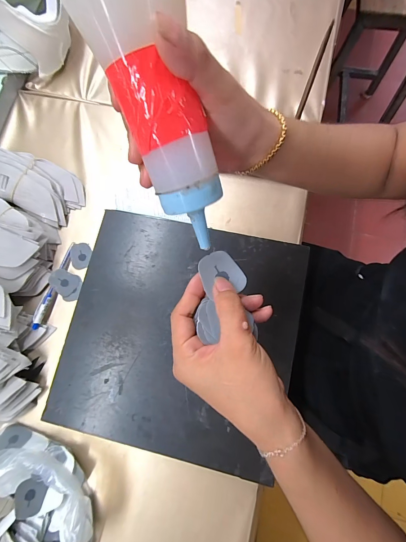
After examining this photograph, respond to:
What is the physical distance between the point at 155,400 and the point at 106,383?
68 mm

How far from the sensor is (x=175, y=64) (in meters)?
0.145

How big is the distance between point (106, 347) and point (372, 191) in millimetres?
388

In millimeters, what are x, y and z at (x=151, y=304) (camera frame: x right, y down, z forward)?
(-73, 48, 382)

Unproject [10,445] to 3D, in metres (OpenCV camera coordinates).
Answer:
(-0.245, 0.221, 0.341)

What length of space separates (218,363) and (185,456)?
8.68 inches

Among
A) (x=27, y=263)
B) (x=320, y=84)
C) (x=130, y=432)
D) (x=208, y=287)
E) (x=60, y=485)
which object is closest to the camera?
(x=208, y=287)

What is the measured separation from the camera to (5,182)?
0.419m

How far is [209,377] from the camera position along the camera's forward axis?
0.189m

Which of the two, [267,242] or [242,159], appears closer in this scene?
[242,159]

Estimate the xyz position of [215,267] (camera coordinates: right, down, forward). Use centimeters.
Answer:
(1.0, -0.2, 22.8)

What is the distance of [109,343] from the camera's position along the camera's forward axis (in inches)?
14.59

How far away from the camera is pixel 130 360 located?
365 mm

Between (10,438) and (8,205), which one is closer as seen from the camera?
(10,438)

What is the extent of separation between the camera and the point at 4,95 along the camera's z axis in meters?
0.477

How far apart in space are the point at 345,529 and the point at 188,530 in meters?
0.228

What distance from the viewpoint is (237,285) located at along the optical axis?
0.225m

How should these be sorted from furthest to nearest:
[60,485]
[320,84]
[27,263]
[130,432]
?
[320,84] > [27,263] > [130,432] > [60,485]

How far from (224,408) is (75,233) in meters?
0.360

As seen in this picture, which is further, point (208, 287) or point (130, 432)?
point (130, 432)

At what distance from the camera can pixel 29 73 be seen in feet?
1.570

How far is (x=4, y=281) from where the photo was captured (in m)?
0.381

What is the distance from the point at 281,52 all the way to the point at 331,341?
0.492 m
